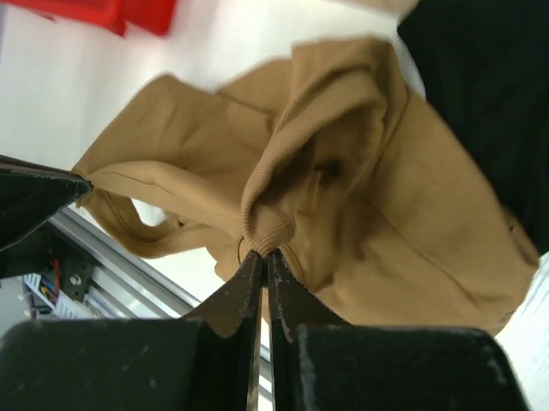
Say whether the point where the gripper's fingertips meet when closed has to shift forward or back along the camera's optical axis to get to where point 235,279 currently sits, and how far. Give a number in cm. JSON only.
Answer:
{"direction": "back", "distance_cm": 4.5}

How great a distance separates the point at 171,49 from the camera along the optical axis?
14.36 inches

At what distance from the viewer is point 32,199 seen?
0.248m

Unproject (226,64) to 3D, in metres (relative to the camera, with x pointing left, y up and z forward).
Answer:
(0.048, 0.144, 0.334)

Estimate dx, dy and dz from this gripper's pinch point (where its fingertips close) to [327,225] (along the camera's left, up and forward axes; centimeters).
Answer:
(-4.3, 0.7, 10.0)

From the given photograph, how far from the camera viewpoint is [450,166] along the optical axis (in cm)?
22.5

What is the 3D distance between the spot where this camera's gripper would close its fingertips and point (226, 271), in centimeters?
18.4

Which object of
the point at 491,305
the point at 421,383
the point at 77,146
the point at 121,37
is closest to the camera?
the point at 421,383

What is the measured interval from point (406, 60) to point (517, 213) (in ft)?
0.452

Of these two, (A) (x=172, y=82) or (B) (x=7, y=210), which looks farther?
(A) (x=172, y=82)

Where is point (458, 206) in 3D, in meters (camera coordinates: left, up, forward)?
(-0.121, 0.001, 0.219)

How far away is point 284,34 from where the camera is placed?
303mm

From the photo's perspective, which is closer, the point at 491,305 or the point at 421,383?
the point at 421,383

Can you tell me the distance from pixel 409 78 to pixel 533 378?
233mm

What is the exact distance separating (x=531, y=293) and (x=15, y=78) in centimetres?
68.8

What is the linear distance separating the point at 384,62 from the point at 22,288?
59.8 cm

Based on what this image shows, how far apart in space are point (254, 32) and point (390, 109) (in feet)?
0.519

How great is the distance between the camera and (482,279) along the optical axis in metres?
0.209

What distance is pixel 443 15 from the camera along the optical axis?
8.16 inches

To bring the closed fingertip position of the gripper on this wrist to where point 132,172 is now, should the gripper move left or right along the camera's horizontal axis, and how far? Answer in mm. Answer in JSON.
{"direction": "left", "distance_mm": 103}

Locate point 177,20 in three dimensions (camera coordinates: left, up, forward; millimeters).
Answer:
(105, 203, 360)

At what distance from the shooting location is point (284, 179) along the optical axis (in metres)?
0.186

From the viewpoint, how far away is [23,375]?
3.0 cm

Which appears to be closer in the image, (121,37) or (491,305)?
(491,305)

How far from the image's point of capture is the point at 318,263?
246mm

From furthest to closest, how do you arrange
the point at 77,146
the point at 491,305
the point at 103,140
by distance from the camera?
the point at 77,146 → the point at 103,140 → the point at 491,305

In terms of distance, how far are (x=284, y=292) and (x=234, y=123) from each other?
0.227 m
